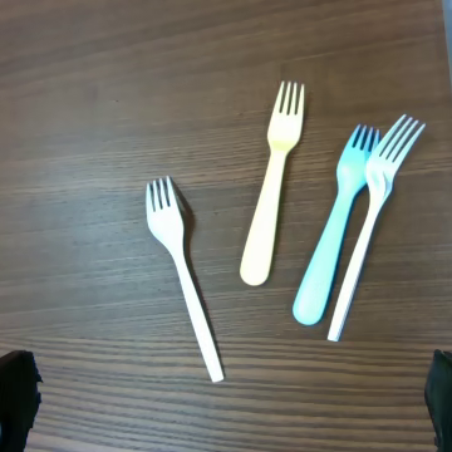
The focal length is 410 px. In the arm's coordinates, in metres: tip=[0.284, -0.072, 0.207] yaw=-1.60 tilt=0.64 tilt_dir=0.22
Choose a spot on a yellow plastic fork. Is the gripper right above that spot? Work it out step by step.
Yellow plastic fork: at (288, 112)
Spot straight below the gripper: (285, 318)
Gap right in the image: about 0.004 m
Gap up in the image: about 0.162 m
Image right, in the arm's axes = (cos(yaw), sin(yaw)) = (cos(-1.60), sin(-1.60)) = (-0.029, -1.000)
Image up, in the arm's axes = (-sin(yaw), cos(yaw)) = (1.000, -0.029)
Move = gap right * image right + gap up * image up = 0.004 * (-0.029, -1.000) + 0.162 * (1.000, -0.029) = (0.162, -0.009) m
Goal = tip + move = (0.284, -0.072) + (0.162, -0.009) = (0.446, -0.081) m
Distance to move = sqrt(0.162^2 + (-0.009)^2) = 0.162 m
Lined up (within 0.02 m)? 0.162 >= 0.02, so no
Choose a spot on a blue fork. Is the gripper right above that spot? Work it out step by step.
Blue fork: at (318, 278)
Spot straight below the gripper: (285, 318)
Gap right in the image: about 0.024 m
Gap up in the image: about 0.031 m
Image right, in the arm's axes = (cos(yaw), sin(yaw)) = (cos(-1.60), sin(-1.60)) = (-0.029, -1.000)
Image up, in the arm's axes = (-sin(yaw), cos(yaw)) = (1.000, -0.029)
Move = gap right * image right + gap up * image up = 0.024 * (-0.029, -1.000) + 0.031 * (1.000, -0.029) = (0.030, -0.025) m
Goal = tip + move = (0.284, -0.072) + (0.030, -0.025) = (0.314, -0.097) m
Distance to move = sqrt(0.030^2 + (-0.025)^2) = 0.039 m
Lined up (within 0.02 m)? 0.039 >= 0.02, so no
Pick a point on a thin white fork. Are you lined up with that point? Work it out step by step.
Thin white fork: at (386, 158)
Spot straight below the gripper: (285, 318)
Gap right in the image: about 0.076 m
Gap up in the image: about 0.117 m
Image right, in the arm's axes = (cos(yaw), sin(yaw)) = (cos(-1.60), sin(-1.60)) = (-0.029, -1.000)
Image up, in the arm's axes = (-sin(yaw), cos(yaw)) = (1.000, -0.029)
Move = gap right * image right + gap up * image up = 0.076 * (-0.029, -1.000) + 0.117 * (1.000, -0.029) = (0.115, -0.079) m
Goal = tip + move = (0.284, -0.072) + (0.115, -0.079) = (0.399, -0.151) m
Distance to move = sqrt(0.115^2 + (-0.079)^2) = 0.140 m
Lined up (within 0.02 m)? 0.140 >= 0.02, so no
